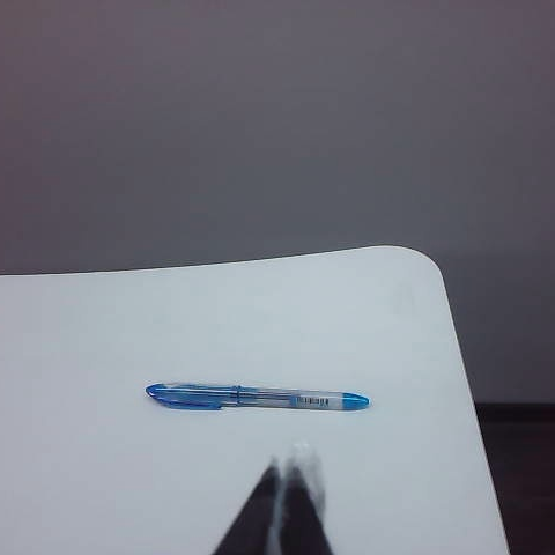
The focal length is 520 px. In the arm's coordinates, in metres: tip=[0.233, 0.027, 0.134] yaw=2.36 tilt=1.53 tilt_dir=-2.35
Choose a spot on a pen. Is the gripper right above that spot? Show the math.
Pen: at (258, 399)
Going straight down, the gripper lands: below the image
Offset right in the image ≈ -0.054 m
Offset up in the image ≈ 0.190 m
Image right, in the arm's axes = (cos(yaw), sin(yaw)) = (cos(2.36), sin(2.36)) = (-0.710, 0.704)
Image up, in the arm's axes = (-sin(yaw), cos(yaw)) = (-0.704, -0.710)
Move = offset right × image right + offset up × image up = -0.054 × (-0.710, 0.704) + 0.190 × (-0.704, -0.710) = (-0.095, -0.173) m
Target = tip + move = (0.233, 0.027) + (-0.095, -0.173) = (0.138, -0.146) m
Length of the move = √((-0.095)² + (-0.173)²) = 0.197 m
Lined up (within 0.02 m)? 0.197 ≥ 0.02, so no
